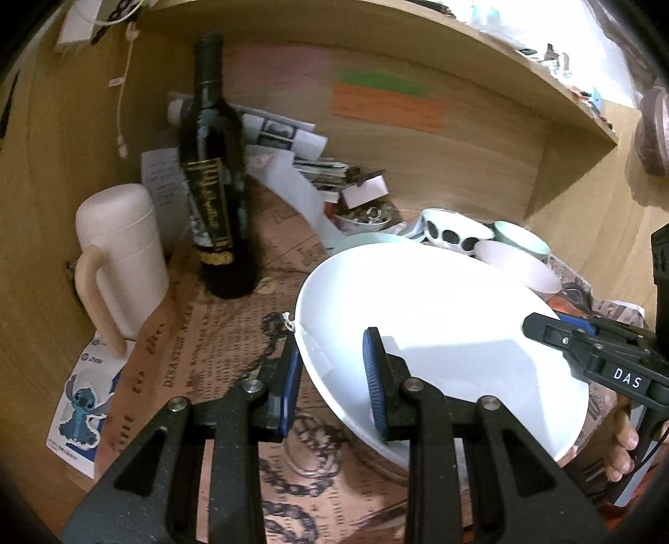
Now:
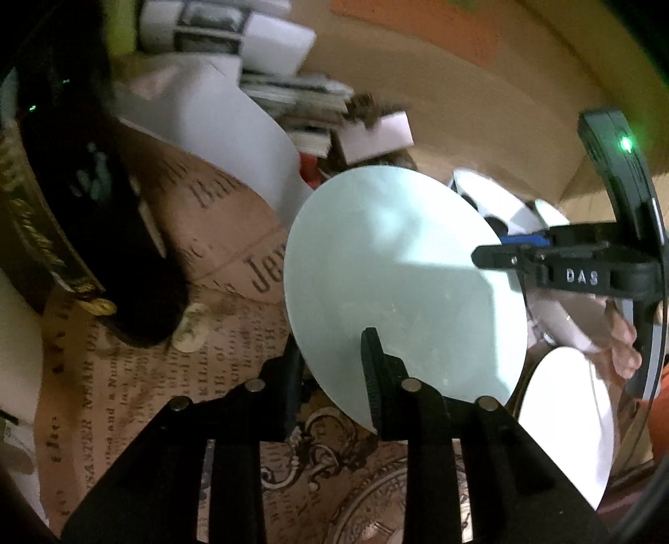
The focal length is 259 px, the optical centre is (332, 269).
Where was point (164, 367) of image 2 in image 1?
[247, 303]
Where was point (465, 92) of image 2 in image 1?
[423, 153]
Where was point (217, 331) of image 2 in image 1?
[281, 285]
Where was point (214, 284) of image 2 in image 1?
[280, 264]
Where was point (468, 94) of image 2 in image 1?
[426, 154]
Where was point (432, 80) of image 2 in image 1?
[400, 150]
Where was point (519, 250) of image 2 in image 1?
moved
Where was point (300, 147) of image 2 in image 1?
[323, 198]
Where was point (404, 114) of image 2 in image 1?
[381, 176]
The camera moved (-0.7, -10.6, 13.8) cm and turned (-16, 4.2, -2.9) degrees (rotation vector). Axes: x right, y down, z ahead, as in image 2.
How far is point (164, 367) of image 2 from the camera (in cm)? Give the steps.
In image 1: (247, 303)
Lens distortion: too large to triangulate
Depth by eye ≈ 12.8 cm
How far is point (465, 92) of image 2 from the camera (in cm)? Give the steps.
In image 1: (423, 153)
Lens distortion: too large to triangulate
Depth by eye ≈ 23.4 cm
